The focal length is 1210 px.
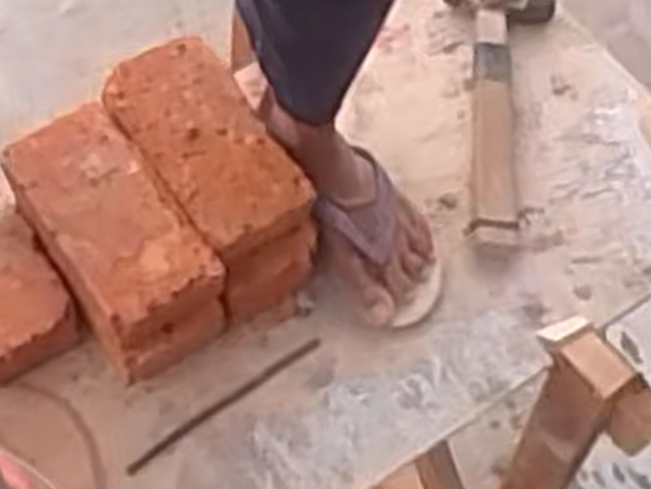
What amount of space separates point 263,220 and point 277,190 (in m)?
0.032

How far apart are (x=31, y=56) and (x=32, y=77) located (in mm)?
50

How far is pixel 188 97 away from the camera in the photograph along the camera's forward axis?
1.027 m

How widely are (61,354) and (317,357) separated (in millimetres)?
219

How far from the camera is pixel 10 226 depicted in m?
1.005

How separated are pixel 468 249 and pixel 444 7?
268 mm

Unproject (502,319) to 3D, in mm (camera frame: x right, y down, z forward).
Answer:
(154, 65, 1076)

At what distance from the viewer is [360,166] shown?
3.535ft

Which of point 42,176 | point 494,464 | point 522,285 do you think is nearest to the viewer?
point 42,176

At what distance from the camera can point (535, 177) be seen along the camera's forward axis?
114.7cm

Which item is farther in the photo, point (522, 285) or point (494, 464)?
point (494, 464)

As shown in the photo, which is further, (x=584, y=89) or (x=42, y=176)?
(x=584, y=89)

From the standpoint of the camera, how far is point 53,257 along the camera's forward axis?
3.218 ft

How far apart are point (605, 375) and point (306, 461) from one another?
0.877 feet

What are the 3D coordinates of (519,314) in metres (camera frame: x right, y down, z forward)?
(0.170, 0.061, 1.081)

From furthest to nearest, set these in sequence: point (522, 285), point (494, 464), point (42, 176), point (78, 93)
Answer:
point (78, 93) → point (494, 464) → point (522, 285) → point (42, 176)

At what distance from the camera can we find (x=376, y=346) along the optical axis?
3.458ft

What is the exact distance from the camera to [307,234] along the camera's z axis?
1.033m

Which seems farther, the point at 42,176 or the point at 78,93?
the point at 78,93

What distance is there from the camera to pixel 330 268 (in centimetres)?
106.4

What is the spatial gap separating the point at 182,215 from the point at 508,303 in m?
0.306

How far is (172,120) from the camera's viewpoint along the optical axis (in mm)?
1014

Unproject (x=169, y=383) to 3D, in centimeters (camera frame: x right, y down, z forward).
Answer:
(-13.2, 11.7, 101.8)
